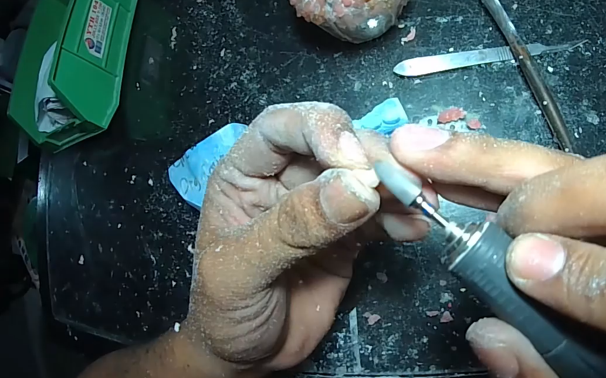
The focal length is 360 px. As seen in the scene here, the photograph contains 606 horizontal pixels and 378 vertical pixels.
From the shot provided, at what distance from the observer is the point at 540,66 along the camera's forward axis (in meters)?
0.189

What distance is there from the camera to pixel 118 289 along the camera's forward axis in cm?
28.6

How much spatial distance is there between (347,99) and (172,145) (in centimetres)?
14.4

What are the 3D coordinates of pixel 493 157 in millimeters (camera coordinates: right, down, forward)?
(48, -8, 83)

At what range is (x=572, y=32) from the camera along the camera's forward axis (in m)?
0.183

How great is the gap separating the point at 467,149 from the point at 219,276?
3.50 inches

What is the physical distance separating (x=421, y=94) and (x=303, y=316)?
152 mm

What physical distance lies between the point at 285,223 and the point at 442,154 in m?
0.052

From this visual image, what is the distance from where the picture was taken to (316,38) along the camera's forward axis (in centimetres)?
24.6

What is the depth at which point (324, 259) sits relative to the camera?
160 mm

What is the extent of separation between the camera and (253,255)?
11.6 cm

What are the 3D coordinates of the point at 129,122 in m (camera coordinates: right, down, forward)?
(-0.162, -0.058, 0.300)

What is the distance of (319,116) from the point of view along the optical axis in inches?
4.19

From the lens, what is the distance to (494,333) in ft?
0.235

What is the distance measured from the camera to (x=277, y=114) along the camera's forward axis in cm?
12.1

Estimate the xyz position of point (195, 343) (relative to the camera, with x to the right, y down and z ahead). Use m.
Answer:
(-0.056, 0.074, 0.160)
